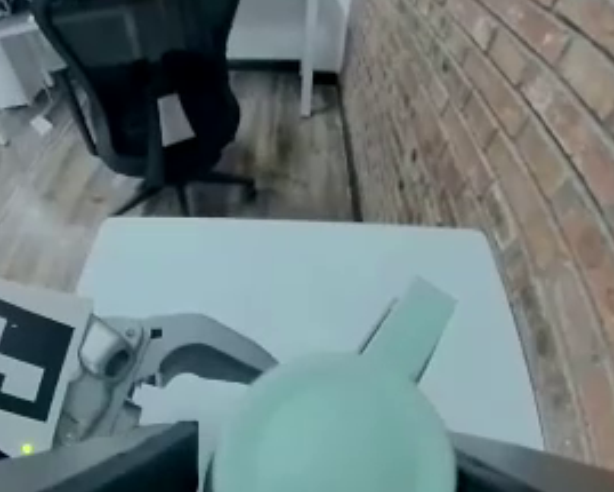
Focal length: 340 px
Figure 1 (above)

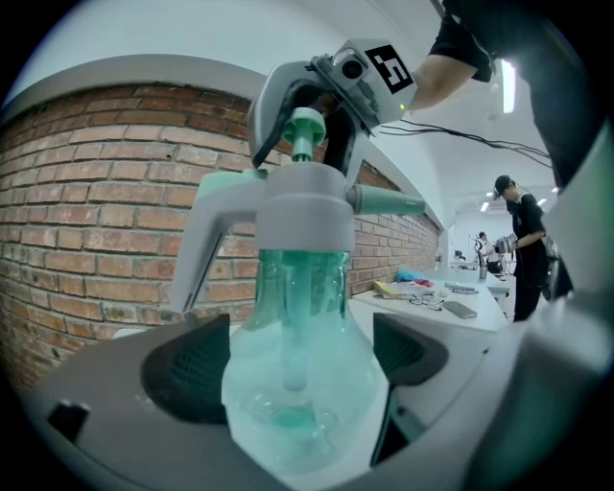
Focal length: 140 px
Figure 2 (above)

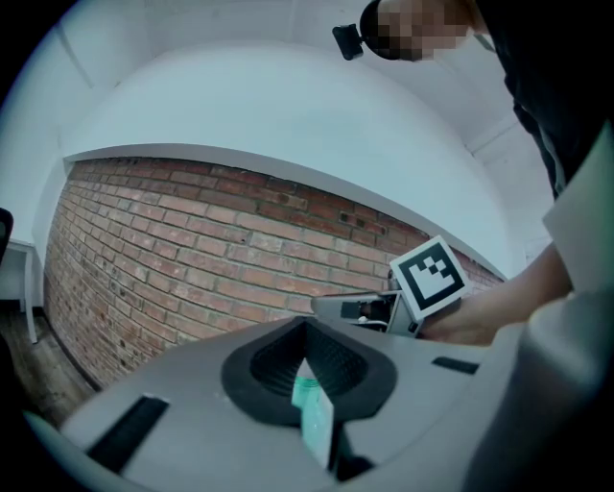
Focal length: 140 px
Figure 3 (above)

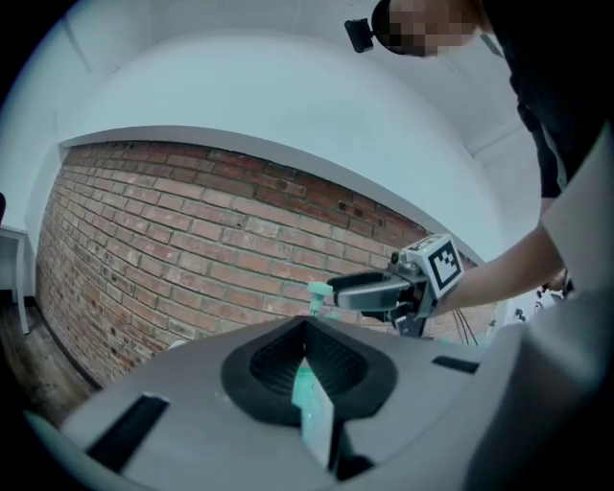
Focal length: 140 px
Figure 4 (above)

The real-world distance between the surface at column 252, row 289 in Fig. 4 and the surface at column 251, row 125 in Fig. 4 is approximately 0.51 m.
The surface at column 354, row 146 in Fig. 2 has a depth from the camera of 0.12 m.
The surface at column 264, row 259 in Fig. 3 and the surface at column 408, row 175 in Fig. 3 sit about 0.67 m from each other.
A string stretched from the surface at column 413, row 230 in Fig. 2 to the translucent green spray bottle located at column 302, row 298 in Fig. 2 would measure 1.51 m.
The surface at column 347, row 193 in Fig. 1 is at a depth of 1.58 m.
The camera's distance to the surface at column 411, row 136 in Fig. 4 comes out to 0.56 m.
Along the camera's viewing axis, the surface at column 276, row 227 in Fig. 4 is 0.48 m out.
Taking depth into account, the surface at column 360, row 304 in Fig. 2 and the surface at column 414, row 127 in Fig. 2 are 1.61 m apart.
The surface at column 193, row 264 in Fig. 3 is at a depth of 0.42 m.
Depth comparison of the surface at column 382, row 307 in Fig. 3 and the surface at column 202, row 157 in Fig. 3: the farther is the surface at column 202, row 157 in Fig. 3.
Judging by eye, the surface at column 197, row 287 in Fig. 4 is 0.39 m from the camera.
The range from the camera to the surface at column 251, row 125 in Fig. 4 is 0.35 m.
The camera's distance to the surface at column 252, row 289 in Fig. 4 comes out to 0.43 m.
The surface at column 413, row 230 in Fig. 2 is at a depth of 1.18 m.
